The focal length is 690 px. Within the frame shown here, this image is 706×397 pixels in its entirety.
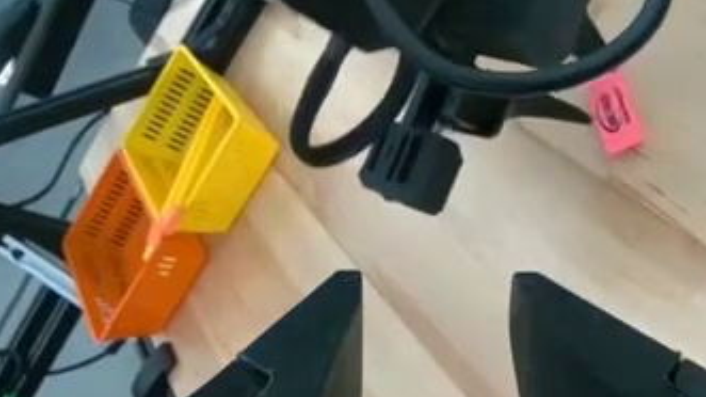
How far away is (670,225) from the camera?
0.33 m

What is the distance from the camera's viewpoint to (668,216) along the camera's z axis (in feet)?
1.07

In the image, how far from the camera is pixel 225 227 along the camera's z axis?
575 mm

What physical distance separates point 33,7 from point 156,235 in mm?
536

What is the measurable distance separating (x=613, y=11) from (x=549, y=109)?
9.5 cm

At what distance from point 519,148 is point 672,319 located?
131mm

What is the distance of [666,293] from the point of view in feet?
1.04

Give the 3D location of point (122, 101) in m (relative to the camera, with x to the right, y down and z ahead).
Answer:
(-0.207, -0.088, 0.629)

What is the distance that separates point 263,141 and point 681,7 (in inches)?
12.49

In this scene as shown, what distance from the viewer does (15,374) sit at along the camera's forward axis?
761 millimetres

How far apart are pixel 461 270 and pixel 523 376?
310mm

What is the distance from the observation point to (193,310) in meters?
0.59

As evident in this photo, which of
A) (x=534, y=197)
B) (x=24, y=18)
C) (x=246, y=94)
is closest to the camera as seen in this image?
(x=534, y=197)

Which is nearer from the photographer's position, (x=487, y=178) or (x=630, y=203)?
(x=630, y=203)

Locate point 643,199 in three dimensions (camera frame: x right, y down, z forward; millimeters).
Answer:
(145, 0, 339)

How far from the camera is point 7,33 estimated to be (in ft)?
2.97

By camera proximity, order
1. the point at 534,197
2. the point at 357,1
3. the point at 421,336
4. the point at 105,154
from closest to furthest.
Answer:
the point at 357,1 → the point at 534,197 → the point at 421,336 → the point at 105,154

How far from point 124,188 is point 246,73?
0.533 ft

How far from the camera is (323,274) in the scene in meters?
0.49

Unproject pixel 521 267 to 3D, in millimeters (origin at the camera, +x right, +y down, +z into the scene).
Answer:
(93, 38, 377)

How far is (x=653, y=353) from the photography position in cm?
7.6

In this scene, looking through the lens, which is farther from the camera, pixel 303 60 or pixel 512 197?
pixel 303 60

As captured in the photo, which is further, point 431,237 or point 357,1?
point 431,237
